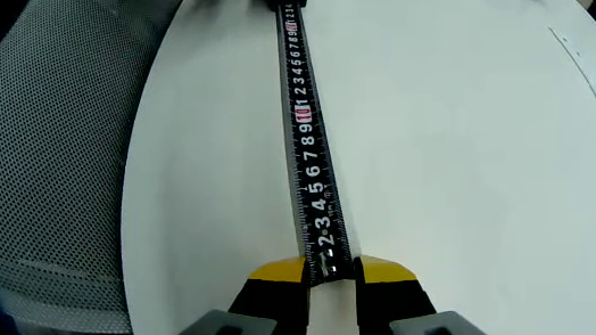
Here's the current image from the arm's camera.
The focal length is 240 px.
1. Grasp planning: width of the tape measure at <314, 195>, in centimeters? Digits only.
2.4
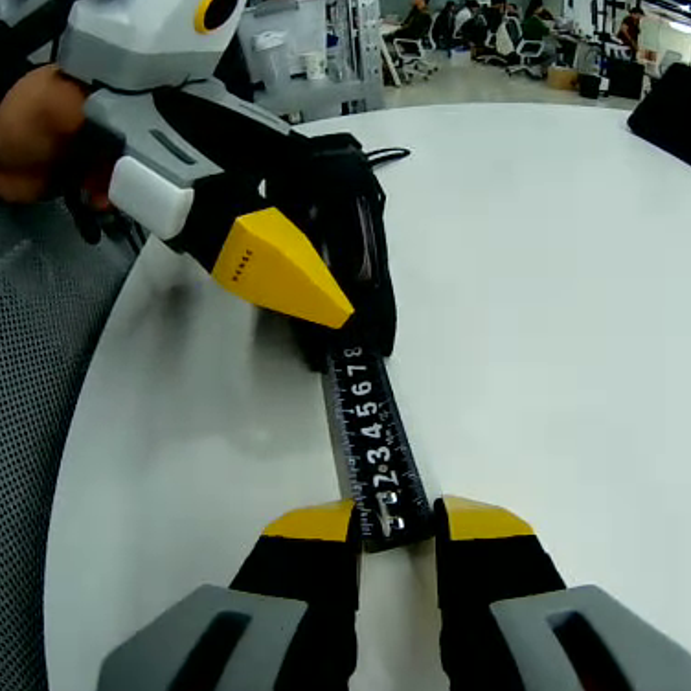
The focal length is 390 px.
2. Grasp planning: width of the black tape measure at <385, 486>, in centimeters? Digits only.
2.3
